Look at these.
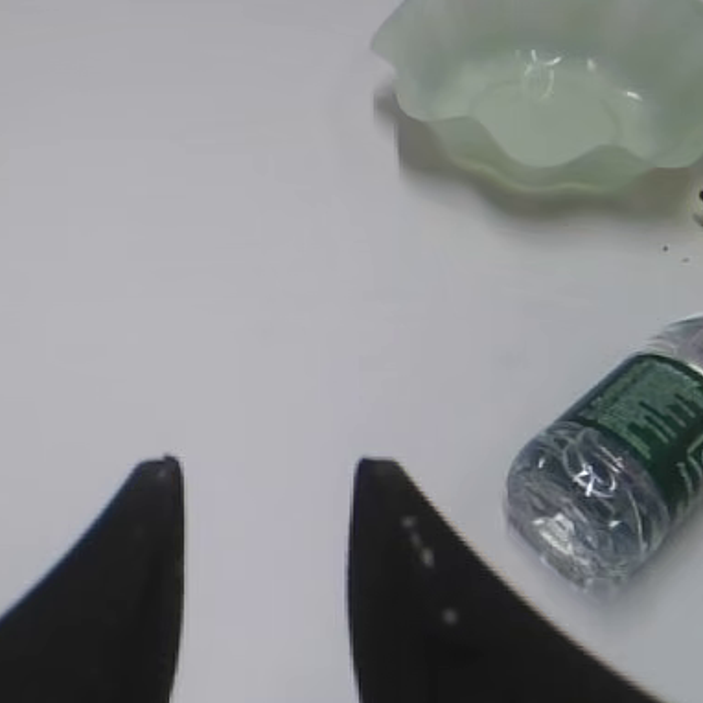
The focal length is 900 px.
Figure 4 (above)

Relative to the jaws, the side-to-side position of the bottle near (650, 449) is 0.148m to the right.
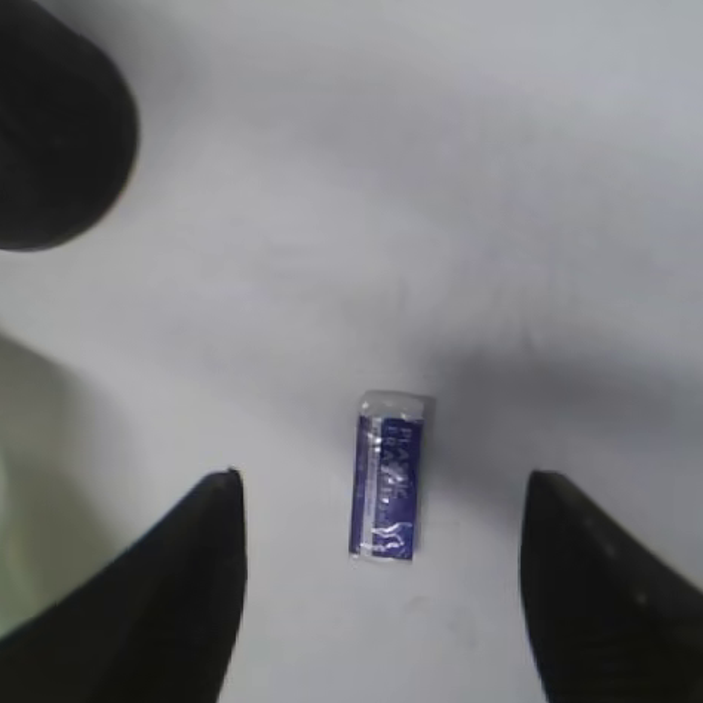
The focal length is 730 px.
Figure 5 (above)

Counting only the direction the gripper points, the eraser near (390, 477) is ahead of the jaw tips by 0.102m.
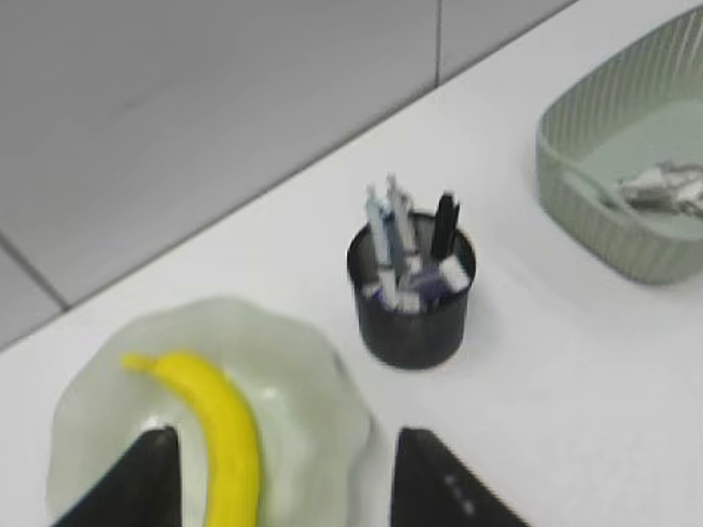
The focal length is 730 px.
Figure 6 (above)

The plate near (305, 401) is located 0.409m from the end effector's fingertips.
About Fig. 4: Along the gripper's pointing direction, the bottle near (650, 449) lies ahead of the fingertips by 0.198m.
